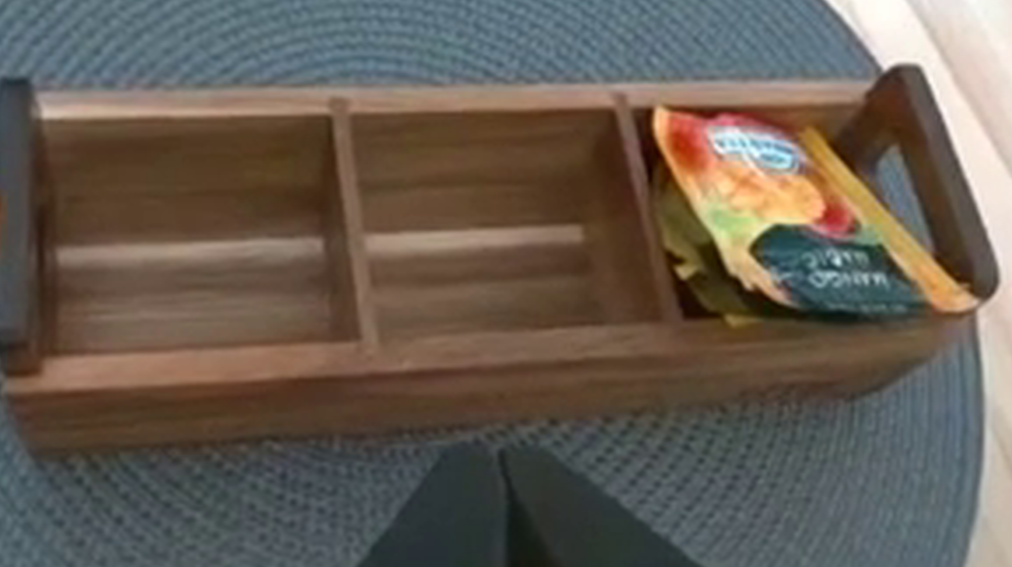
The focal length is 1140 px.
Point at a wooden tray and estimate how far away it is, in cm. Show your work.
Location: (309, 260)
Endpoints: (493, 88), (498, 417)
Span in the image = sqrt((498 - 493)^2 + (417 - 88)^2) = 329 px
Actual span ≈ 8.5 cm
Distance = focal length * actual span / span in the image = 1140 * 8.5 / 329 = 29.5 cm
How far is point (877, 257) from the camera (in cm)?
28.3
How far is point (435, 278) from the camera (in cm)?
32.3
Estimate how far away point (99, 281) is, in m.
0.306
